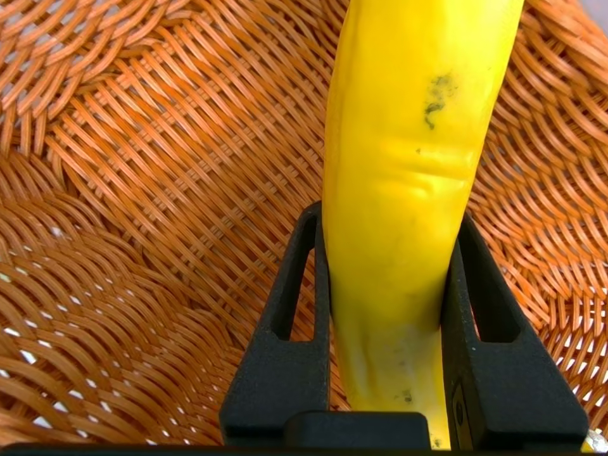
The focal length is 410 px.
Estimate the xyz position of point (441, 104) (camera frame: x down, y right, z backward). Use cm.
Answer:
(-2.2, 2.5, -7.2)

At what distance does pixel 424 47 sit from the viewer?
0.225 feet

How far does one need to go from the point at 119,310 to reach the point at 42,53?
0.304ft

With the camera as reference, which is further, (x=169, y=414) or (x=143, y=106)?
(x=143, y=106)

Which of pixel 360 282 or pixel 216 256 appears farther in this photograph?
pixel 216 256

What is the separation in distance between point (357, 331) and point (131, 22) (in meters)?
0.146

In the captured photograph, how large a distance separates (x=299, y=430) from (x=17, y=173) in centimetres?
14.7

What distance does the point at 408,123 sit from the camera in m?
0.075

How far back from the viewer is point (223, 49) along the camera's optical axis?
18.0 cm

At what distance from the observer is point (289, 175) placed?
0.184 m

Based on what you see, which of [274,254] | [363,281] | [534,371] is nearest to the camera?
[534,371]

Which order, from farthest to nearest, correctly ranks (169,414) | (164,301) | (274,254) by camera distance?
(274,254), (164,301), (169,414)

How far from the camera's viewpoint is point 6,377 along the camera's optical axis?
3.95 inches

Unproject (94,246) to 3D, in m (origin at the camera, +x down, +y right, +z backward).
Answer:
(0.007, -0.076, -0.158)

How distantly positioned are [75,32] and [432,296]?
0.502ft

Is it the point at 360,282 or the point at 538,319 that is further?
the point at 538,319

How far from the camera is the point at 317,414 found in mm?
61

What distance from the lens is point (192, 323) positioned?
16.7 cm

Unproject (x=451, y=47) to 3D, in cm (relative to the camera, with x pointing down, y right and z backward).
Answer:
(-3.1, 2.5, -6.8)

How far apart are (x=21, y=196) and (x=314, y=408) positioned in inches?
5.31

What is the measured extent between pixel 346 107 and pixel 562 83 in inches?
3.82

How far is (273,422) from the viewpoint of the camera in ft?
0.214

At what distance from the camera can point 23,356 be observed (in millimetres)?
108
